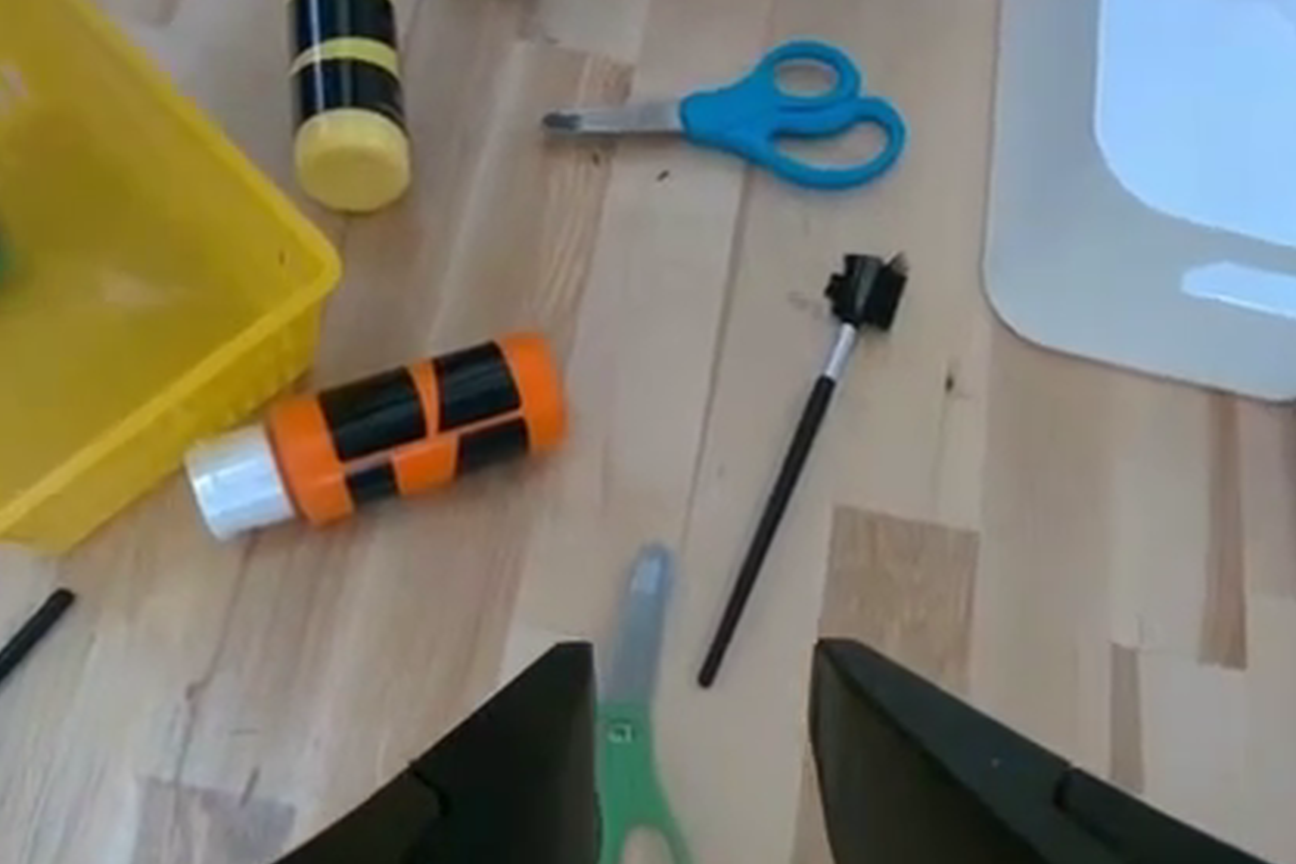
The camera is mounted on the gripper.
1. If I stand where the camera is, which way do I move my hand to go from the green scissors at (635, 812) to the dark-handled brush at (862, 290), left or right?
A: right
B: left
A
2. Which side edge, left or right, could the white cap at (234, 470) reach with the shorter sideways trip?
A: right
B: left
B
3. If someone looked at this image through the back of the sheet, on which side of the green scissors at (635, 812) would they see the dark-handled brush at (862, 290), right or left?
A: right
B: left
B
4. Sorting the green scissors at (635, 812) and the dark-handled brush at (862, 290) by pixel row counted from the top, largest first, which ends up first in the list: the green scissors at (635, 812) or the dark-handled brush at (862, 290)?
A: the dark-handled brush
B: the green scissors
B
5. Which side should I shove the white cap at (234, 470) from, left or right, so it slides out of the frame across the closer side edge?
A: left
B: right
B
